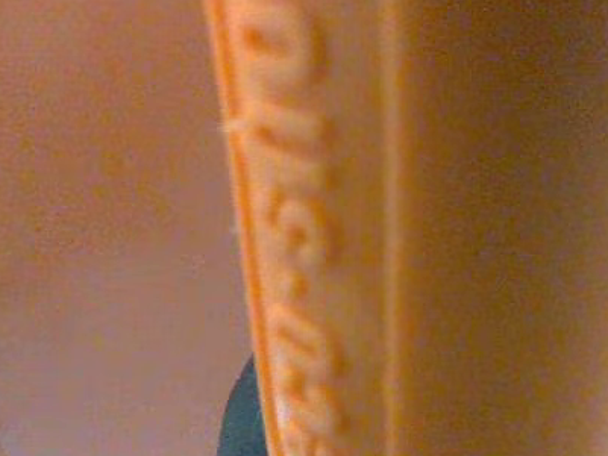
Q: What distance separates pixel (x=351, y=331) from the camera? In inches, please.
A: 2.4 inches.
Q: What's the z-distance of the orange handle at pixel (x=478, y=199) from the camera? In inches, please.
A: 2.0 inches.
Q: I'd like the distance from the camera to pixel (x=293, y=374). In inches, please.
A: 2.6 inches.
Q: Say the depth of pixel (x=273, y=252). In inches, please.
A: 2.5 inches.
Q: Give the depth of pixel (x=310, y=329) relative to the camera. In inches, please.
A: 2.5 inches.
